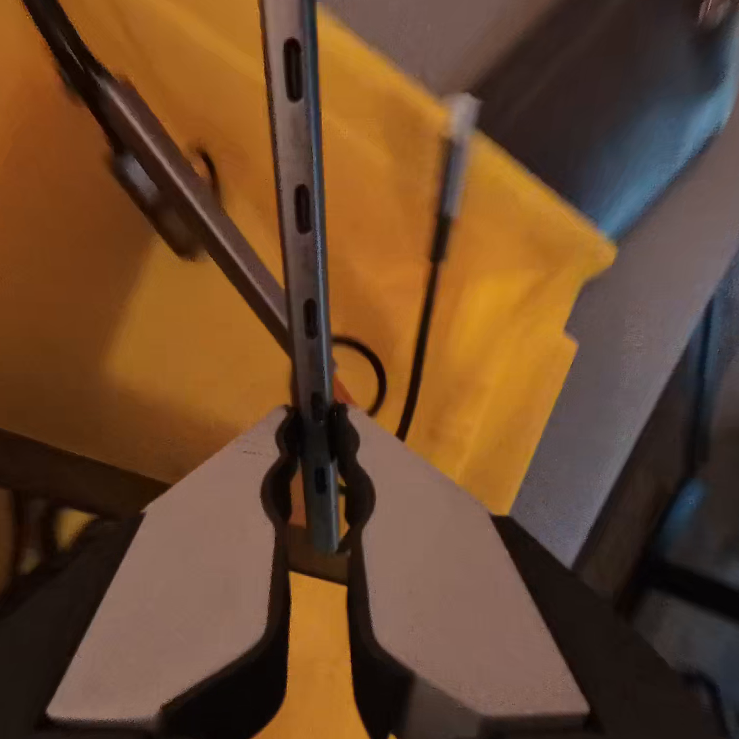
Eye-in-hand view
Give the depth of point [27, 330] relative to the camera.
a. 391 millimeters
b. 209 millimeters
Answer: b.
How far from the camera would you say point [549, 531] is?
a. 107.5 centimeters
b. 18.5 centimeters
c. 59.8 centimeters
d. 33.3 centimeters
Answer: d.
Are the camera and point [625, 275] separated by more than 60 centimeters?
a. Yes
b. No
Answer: b.
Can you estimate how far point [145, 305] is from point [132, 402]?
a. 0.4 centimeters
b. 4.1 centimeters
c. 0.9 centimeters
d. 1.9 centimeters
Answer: b.
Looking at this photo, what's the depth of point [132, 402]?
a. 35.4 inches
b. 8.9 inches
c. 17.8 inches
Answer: b.
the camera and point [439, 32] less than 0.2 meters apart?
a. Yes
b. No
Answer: b.
